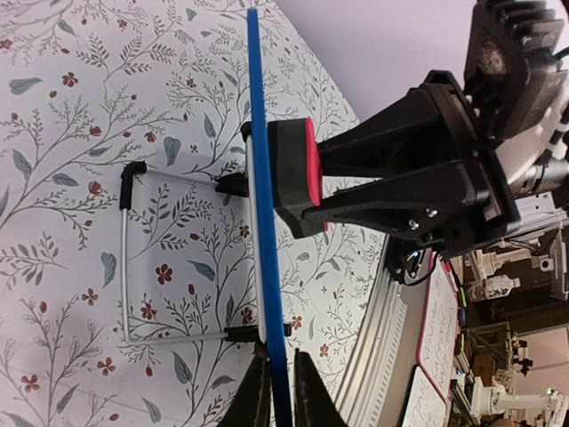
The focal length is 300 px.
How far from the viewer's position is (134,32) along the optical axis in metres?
0.28

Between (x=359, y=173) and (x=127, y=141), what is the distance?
0.21 metres

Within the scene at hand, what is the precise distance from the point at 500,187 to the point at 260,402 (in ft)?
0.46

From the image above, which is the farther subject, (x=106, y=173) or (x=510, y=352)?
(x=510, y=352)

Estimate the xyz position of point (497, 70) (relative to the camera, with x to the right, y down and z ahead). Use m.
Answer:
(0.073, -0.047, 0.077)

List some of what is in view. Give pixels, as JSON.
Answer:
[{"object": "wire stand", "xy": [124, 268]}]

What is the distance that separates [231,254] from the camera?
11.82 inches

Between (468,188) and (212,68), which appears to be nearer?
(468,188)

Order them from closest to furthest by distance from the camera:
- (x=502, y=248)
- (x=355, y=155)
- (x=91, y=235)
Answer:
(x=355, y=155) → (x=91, y=235) → (x=502, y=248)

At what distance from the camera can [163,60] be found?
0.983 ft

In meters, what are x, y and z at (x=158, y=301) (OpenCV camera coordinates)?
(-0.103, 0.076, 0.231)

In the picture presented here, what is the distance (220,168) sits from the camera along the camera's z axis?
32.1 cm

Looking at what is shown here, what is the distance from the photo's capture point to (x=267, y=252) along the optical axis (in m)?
0.10

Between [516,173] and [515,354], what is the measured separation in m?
3.99

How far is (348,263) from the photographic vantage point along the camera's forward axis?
44.4 centimetres

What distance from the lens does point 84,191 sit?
0.687 feet

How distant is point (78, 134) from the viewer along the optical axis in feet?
0.70

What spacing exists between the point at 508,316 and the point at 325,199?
4.67 m
